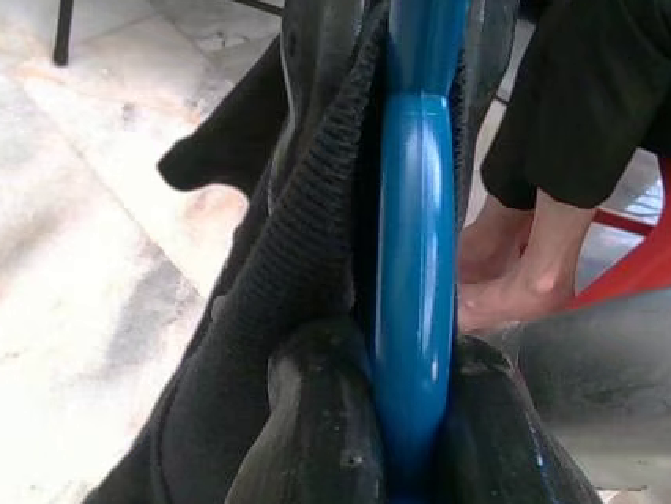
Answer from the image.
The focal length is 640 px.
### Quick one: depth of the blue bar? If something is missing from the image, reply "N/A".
7.4 centimeters

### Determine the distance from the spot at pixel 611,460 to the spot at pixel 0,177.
94.9 centimeters

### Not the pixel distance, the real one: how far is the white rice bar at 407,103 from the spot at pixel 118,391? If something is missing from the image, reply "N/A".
N/A

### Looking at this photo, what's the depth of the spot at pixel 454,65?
7.7 centimeters

